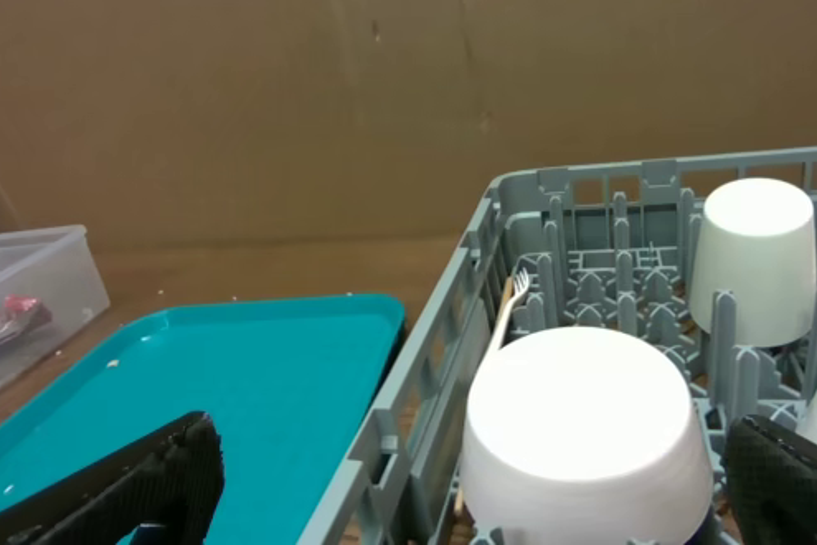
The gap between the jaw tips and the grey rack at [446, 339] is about 23 centimetres.
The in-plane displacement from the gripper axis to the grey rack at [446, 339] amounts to 2 centimetres to the left and 12 centimetres down.
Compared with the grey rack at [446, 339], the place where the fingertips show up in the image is lower.
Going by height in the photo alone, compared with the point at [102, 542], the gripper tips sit higher.
